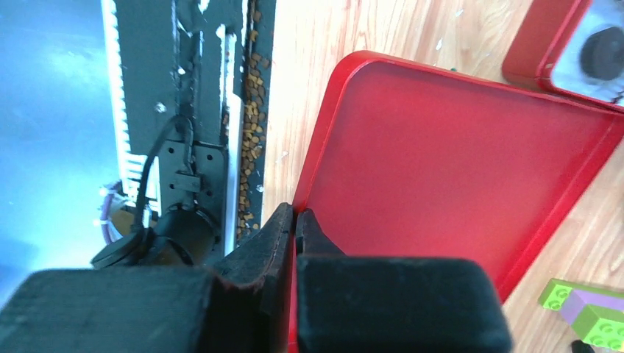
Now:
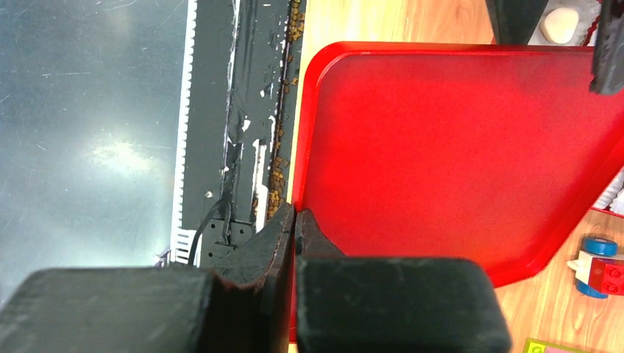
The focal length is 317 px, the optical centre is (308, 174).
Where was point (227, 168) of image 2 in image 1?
[181, 70]
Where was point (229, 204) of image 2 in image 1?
[189, 121]
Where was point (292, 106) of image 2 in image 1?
out of view
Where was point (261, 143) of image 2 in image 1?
[229, 32]
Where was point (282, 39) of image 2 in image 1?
out of view
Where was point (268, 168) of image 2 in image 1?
[241, 69]
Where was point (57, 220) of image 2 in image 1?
out of view
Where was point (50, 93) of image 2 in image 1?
out of view
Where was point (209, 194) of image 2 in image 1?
[160, 107]
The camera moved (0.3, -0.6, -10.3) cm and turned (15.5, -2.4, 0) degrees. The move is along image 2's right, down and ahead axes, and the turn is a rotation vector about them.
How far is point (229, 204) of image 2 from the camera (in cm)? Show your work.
In image 1: (189, 121)
Lens distortion: small
Corrected for the turn = (189, 121) rotated by (-15.5, 2.4, 0) degrees = (205, 208)
Parallax in x = 205 - 229 = -24 px
Pixels from centre = 205 - 308 = -103 px
Depth = (focal length × move right - pixels from centre × move ahead) / parallax = (317 × 0.3 - (-103) × (-10.3)) / (-24) = (95.1 - 1060.9) / (-24) = -965.8 / (-24) = 40.2 cm
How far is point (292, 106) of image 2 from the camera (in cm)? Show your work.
In image 1: out of view, so can't triangulate
Depth ≈ 39.3 cm
